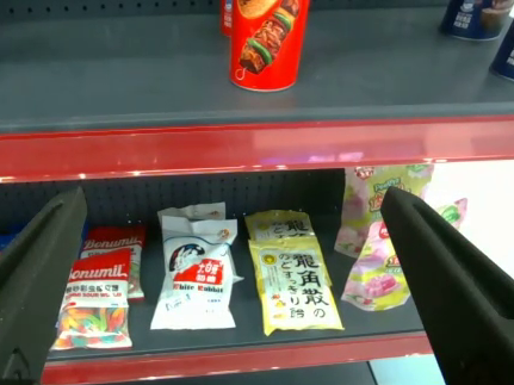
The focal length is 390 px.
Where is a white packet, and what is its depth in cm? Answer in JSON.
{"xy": [196, 293], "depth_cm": 69.2}
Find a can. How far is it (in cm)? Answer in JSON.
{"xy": [267, 19], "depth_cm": 32.0}
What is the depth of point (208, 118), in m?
0.33
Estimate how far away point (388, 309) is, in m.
0.74
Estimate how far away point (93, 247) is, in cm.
76.2
